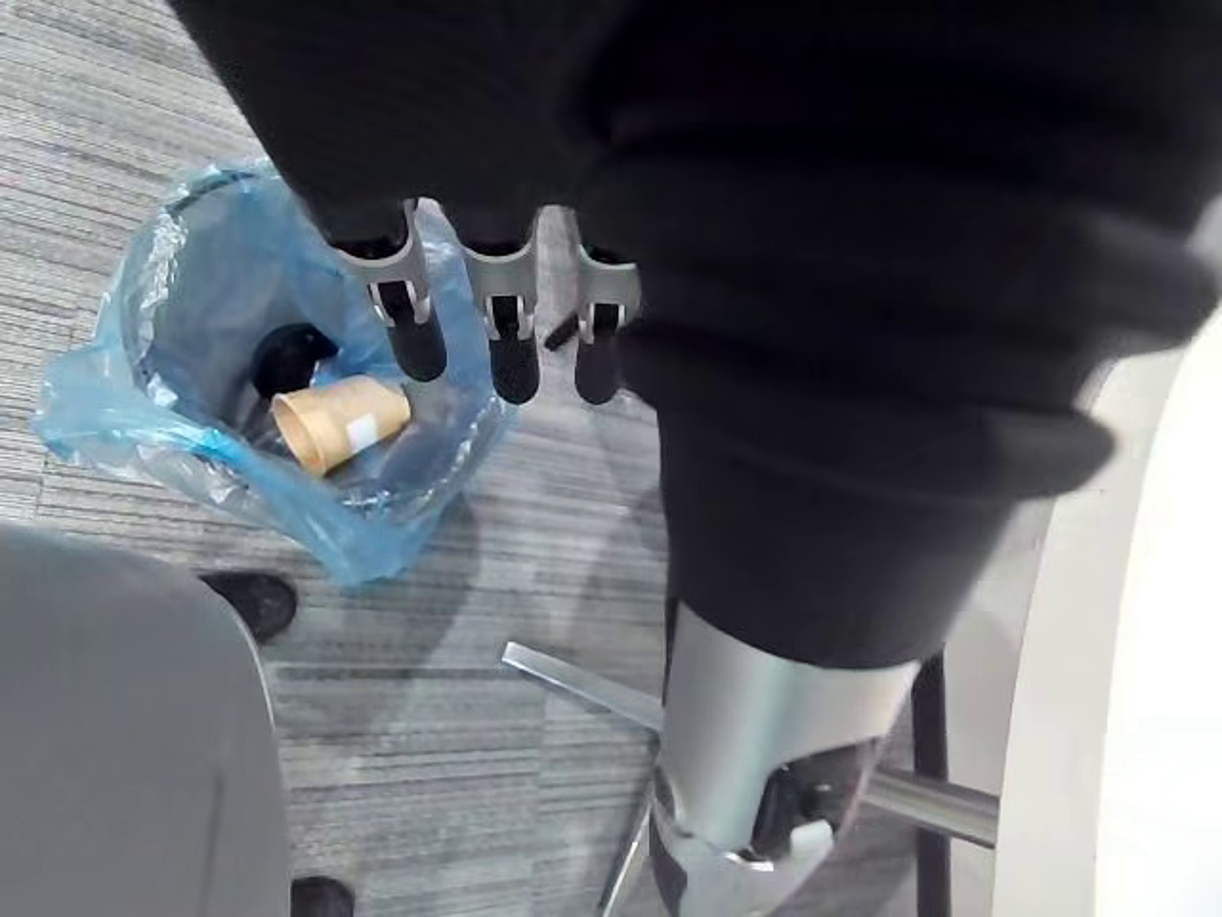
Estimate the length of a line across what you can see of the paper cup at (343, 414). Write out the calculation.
Real size ≈ 6.5 cm
Edges: (329, 387), (361, 450)
Size in the image = √((361 − 329)² + (450 − 387)²) = 71 px
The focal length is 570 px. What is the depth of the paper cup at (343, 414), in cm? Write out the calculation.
Distance from the camera = focal length × real size ÷ size in the image = 570 × 6.5 ÷ 71 = 52.2 cm
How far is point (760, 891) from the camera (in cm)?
8.5
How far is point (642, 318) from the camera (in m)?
0.07
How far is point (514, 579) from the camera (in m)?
0.64
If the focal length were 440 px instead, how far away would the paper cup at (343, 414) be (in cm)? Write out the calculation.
Distance from the camera = focal length × real size ÷ size in the image = 440 × 6.5 ÷ 71 = 40.3 cm
